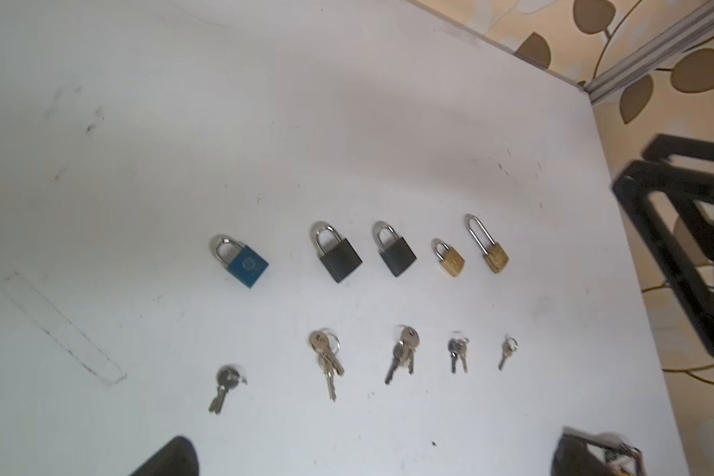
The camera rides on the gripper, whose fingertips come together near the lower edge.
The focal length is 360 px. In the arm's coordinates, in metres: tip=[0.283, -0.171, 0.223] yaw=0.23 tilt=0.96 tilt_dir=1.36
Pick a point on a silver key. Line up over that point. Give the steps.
Silver key: pixel (226, 377)
Where the gripper would land: (223, 425)
Offset right in the image ≈ -0.002 m
Offset up in the image ≈ 0.031 m
Image right, in the arm's axes = (cos(yaw), sin(yaw)) = (cos(0.23), sin(0.23)) = (0.974, 0.228)
Image up, in the arm's axes = (-sin(yaw), cos(yaw)) = (-0.228, 0.974)
Move = offset right · image right + offset up · image up = -0.002 · (0.974, 0.228) + 0.031 · (-0.228, 0.974) = (-0.009, 0.030) m
New position = tip + move = (0.283, -0.171) + (-0.009, 0.030) = (0.274, -0.141) m
Distance to move = √((-0.009)² + 0.030²) = 0.031 m
Lined up to begin with (within 0.02 m)? 0.031 ≥ 0.02, so no
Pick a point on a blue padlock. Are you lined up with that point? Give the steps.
Blue padlock: pixel (248, 266)
Where the gripper would land: (223, 425)
Offset right in the image ≈ 0.001 m
Offset up in the image ≈ 0.112 m
Image right, in the arm's axes = (cos(yaw), sin(yaw)) = (cos(0.23), sin(0.23)) = (0.974, 0.228)
Image up, in the arm's axes = (-sin(yaw), cos(yaw)) = (-0.228, 0.974)
Move = offset right · image right + offset up · image up = 0.001 · (0.974, 0.228) + 0.112 · (-0.228, 0.974) = (-0.025, 0.109) m
New position = tip + move = (0.283, -0.171) + (-0.025, 0.109) = (0.258, -0.062) m
Distance to move = √((-0.025)² + 0.109²) = 0.112 m
Lined up (within 0.02 m)? 0.112 ≥ 0.02, so no
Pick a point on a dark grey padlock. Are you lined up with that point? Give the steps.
Dark grey padlock: pixel (340, 260)
Where the gripper would land: (223, 425)
Offset right in the image ≈ 0.083 m
Offset up in the image ≈ 0.131 m
Image right, in the arm's axes = (cos(yaw), sin(yaw)) = (cos(0.23), sin(0.23)) = (0.974, 0.228)
Image up, in the arm's axes = (-sin(yaw), cos(yaw)) = (-0.228, 0.974)
Move = offset right · image right + offset up · image up = 0.083 · (0.974, 0.228) + 0.131 · (-0.228, 0.974) = (0.051, 0.147) m
New position = tip + move = (0.283, -0.171) + (0.051, 0.147) = (0.334, -0.024) m
Distance to move = √(0.051² + 0.147²) = 0.156 m
Lined up (within 0.02 m)? 0.156 ≥ 0.02, so no
